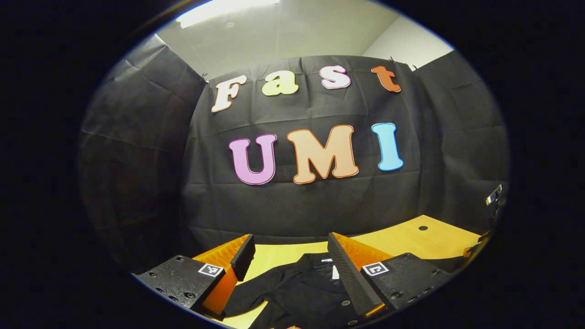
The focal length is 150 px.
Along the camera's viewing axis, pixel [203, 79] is 80.1 cm out.
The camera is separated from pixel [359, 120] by 67.9 cm.
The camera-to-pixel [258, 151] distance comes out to 75.0 cm.
